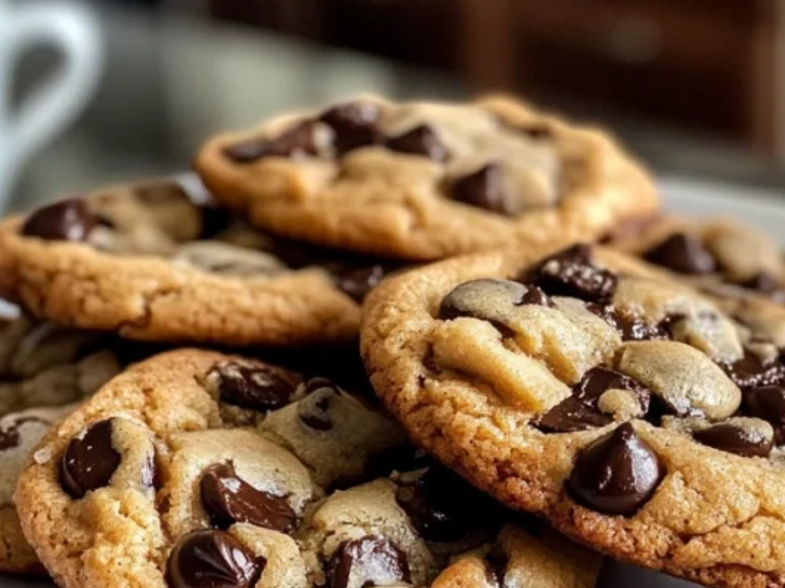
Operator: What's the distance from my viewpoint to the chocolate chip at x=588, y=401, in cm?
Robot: About 33.5 centimetres from the camera.
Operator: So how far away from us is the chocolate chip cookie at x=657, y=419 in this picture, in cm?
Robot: The camera is 33.6 centimetres from the chocolate chip cookie at x=657, y=419.
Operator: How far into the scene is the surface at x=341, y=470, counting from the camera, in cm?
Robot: Around 34.1 centimetres.
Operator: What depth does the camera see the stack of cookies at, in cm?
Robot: I'd estimate 34.4 centimetres.
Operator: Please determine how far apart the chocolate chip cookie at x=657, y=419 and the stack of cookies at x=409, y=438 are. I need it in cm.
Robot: That's roughly 3.6 centimetres.
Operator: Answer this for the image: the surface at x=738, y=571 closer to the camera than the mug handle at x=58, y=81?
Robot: Yes
